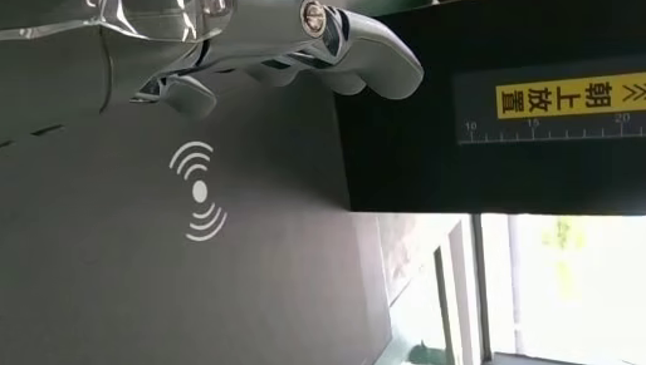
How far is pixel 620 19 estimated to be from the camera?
0.862ft

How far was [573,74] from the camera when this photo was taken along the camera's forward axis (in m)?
0.28

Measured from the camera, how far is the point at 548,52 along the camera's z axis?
0.28 meters

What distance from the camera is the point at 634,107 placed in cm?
26.8

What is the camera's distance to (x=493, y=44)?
29.4 cm

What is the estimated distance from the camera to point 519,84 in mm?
292

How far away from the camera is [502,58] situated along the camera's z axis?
0.29 meters

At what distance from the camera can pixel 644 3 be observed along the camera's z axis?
0.26 m

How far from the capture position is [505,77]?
29.5cm
